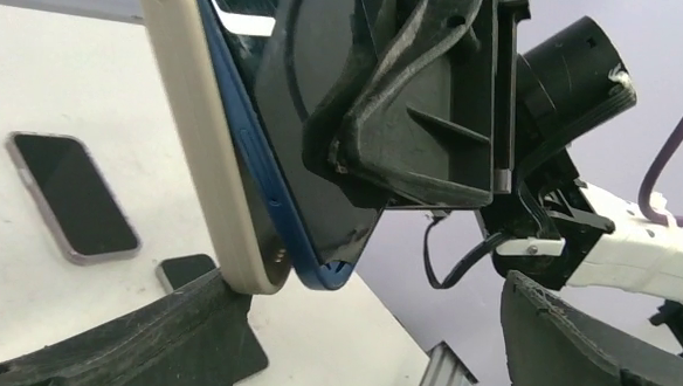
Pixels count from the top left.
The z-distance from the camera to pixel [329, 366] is 61.1 cm.
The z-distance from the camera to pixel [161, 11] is 9.6 cm.
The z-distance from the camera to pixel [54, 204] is 48.7 cm.
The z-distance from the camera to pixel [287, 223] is 12.0 cm.
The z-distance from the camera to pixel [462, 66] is 19.4 cm.
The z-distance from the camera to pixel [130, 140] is 63.7 cm.
